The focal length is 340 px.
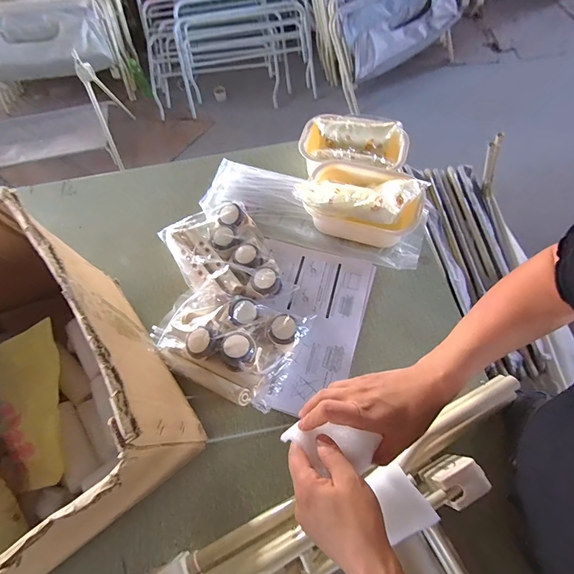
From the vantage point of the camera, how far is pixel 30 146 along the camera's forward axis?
168.5 centimetres

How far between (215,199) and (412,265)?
409 millimetres

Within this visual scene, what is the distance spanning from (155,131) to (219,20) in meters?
0.730

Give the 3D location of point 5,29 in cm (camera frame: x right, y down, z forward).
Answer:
(-147.6, -135.1, 178.1)

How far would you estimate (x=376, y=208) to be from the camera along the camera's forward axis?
0.482 metres

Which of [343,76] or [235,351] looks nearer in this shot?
[235,351]

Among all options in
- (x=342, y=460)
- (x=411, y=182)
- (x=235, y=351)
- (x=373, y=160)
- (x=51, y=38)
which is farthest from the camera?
(x=51, y=38)

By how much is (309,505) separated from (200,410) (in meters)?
0.281

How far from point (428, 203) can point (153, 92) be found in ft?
5.722

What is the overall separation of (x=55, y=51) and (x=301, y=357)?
230.1cm

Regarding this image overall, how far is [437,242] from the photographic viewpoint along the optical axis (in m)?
1.023

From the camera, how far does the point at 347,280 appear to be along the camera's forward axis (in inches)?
24.50

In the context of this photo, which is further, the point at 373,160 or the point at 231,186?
the point at 231,186

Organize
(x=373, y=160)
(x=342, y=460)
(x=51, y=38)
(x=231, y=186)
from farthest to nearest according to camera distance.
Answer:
(x=51, y=38) → (x=231, y=186) → (x=373, y=160) → (x=342, y=460)

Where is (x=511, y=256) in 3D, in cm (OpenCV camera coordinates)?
(70.9, -9.6, 107.4)

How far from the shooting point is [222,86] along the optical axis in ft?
6.589

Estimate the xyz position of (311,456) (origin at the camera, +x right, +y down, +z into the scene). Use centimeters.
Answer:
(2.4, 16.9, 34.0)

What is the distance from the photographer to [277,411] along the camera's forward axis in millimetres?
531

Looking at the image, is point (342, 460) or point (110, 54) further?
point (110, 54)

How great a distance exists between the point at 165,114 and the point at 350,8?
3.762 ft

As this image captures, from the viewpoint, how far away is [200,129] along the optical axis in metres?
1.948

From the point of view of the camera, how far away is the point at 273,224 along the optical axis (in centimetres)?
68.3

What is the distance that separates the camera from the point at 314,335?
585mm
